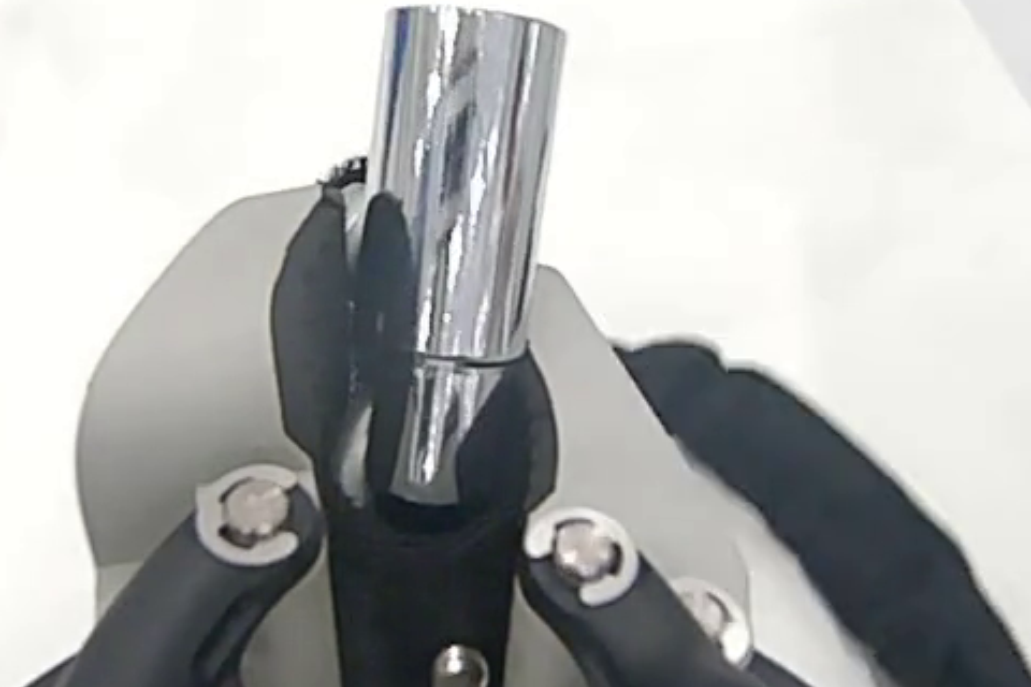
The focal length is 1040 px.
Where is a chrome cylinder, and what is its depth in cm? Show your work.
Position in the image: (462, 117)
Opposite edges: (416, 498), (478, 12)
Size in the image = sqrt((478 - 416)^2 + (498 - 12)^2) = 490 px
Physical size: about 5.1 cm
Depth = focal length * physical size / size in the image = 1040 * 5.1 / 490 = 10.8 cm
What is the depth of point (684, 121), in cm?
36.2
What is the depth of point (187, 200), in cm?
34.1
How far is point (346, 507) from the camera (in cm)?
10.4
